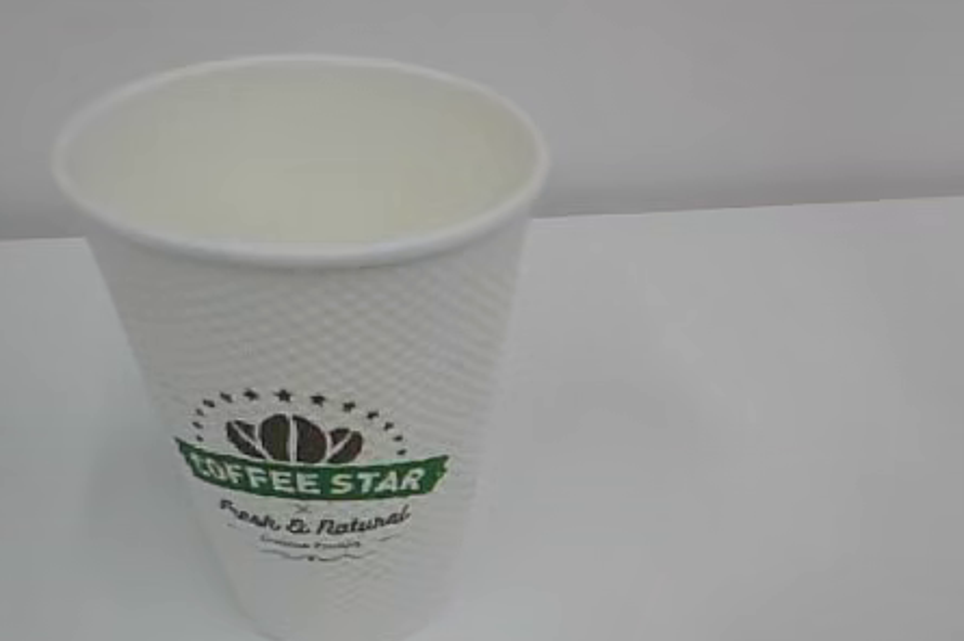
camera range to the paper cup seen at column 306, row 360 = 18.8cm
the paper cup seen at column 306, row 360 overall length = 11.5cm
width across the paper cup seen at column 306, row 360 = 7.7cm
